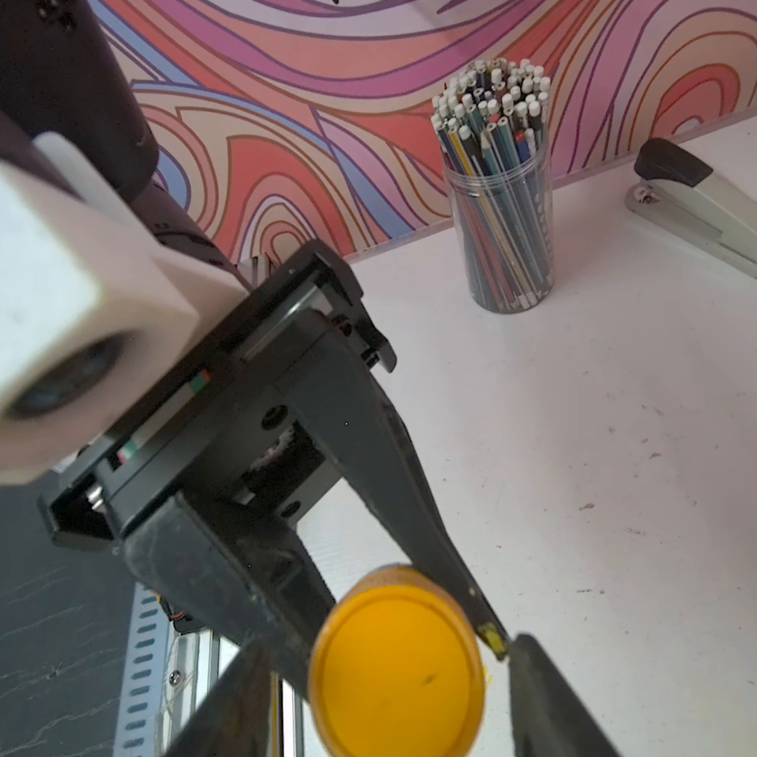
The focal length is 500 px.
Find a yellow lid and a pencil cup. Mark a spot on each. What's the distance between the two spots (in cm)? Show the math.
Yellow lid: at (398, 688), depth: about 9.3 cm
Pencil cup: at (503, 202), depth: about 39.6 cm
Gap in the image plane: about 20.2 cm
Depth gap = 39.6 - 9.3 = 30.3 cm
Distance = sqrt(gap in the image plane^2 + depth gap^2) = sqrt(20.2^2 + 30.3^2) = 36.4 cm
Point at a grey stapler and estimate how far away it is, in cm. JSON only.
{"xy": [682, 196], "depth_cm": 45.0}
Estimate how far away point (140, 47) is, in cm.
47.4
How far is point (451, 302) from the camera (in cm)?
51.8
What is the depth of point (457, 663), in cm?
9.3
